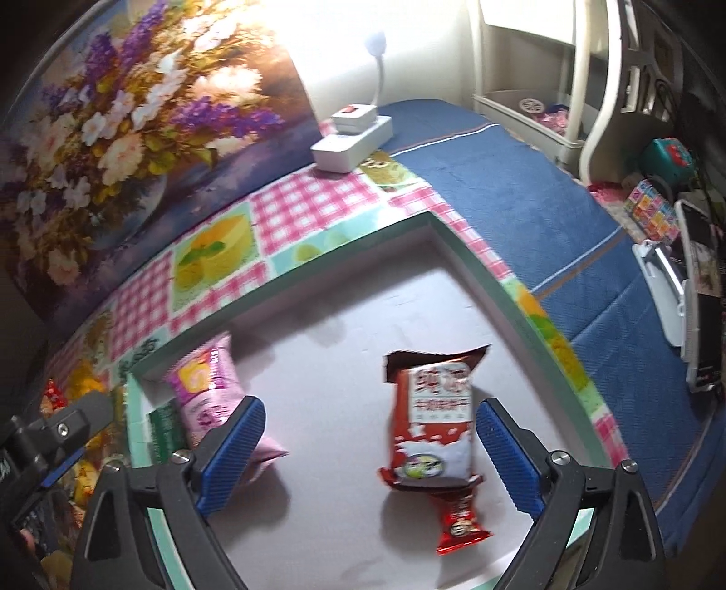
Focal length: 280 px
- Locate a small red packet and estimate the distance from the camera (mm).
- (459,522), 108 mm
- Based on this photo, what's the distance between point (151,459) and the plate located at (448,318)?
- no plate in view
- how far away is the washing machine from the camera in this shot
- no washing machine visible
- How far does the camera sit from the purple packet?
- roughly 144 mm
- Relative to the red-brown biscuit packet located at (435,426), how far back does point (438,114) sit?
- roughly 204 mm
- Point to the white power strip, then give the depth in mm.
- (351,140), 261 mm
